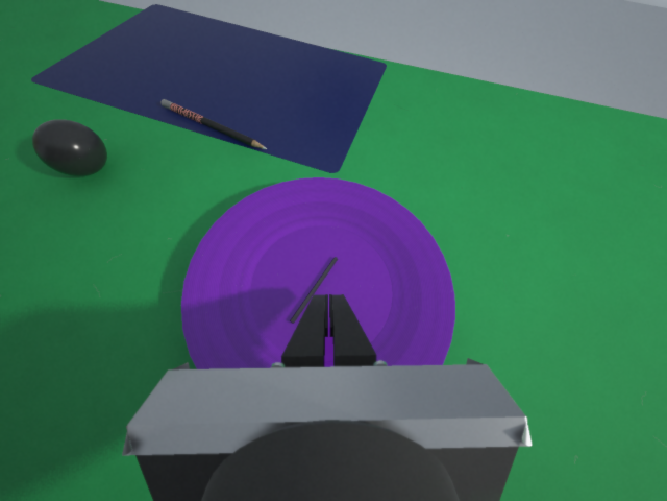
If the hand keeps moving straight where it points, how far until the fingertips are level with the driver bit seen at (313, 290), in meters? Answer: 0.024 m more.
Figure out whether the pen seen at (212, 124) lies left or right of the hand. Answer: I'm going with left.
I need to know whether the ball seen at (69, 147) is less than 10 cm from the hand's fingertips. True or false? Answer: False
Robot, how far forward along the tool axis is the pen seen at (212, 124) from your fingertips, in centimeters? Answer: 14.7 cm more.
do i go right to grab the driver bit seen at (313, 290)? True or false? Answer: False
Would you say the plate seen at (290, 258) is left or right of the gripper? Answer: The answer is left.
